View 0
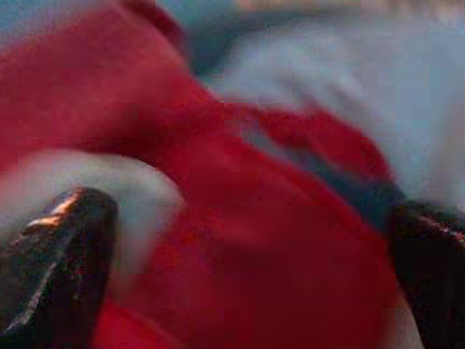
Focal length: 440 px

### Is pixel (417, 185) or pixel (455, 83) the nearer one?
pixel (417, 185)

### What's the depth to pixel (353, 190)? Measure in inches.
5.4 in

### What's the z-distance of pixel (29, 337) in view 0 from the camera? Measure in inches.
2.3 in

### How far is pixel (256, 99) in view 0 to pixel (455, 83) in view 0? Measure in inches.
3.8 in

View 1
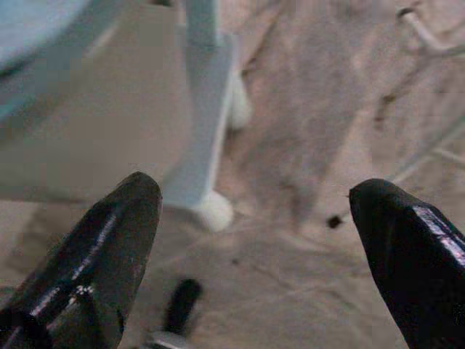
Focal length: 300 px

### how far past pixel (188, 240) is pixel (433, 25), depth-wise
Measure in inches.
4.7 in

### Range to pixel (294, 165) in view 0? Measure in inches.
5.7 in

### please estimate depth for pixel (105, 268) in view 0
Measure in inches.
3.5 in

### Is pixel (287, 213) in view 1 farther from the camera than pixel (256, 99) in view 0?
yes

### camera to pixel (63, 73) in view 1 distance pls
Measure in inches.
4.3 in

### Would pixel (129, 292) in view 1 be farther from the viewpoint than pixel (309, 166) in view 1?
no

